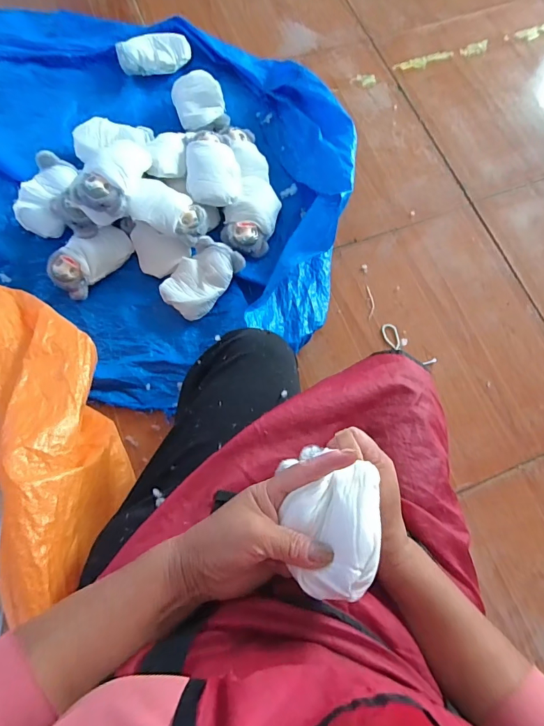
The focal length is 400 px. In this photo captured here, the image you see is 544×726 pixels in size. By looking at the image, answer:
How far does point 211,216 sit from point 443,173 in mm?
602

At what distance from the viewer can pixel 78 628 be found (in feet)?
0.945

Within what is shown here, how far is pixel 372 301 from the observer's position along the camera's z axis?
0.916 metres

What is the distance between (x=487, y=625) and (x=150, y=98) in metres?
1.249

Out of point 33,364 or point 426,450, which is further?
point 33,364

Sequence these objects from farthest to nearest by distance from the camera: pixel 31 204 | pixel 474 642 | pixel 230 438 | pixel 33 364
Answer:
pixel 31 204
pixel 33 364
pixel 230 438
pixel 474 642

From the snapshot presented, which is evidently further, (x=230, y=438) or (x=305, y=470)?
(x=230, y=438)

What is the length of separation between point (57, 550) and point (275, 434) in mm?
271

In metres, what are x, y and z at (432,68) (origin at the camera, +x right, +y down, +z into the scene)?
(0.442, -0.810, 1.101)

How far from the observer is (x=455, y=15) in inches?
45.21

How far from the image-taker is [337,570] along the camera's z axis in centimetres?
28.3

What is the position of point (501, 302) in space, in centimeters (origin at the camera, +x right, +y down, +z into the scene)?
(52.7, -13.9, 92.1)

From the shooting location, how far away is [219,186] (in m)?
0.878

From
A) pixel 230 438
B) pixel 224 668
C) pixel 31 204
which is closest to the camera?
pixel 224 668

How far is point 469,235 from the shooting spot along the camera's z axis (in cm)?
96.9

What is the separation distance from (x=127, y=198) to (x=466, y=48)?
1.041 metres

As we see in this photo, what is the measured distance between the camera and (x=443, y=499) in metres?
0.475

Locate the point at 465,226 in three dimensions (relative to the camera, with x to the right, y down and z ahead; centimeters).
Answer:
(47.2, -33.3, 97.6)

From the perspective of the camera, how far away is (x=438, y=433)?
1.754 feet

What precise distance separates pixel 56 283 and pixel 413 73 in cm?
107.7

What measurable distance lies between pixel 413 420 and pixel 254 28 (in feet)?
3.964

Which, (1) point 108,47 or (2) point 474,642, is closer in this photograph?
(2) point 474,642

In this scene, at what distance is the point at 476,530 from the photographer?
30.88 inches
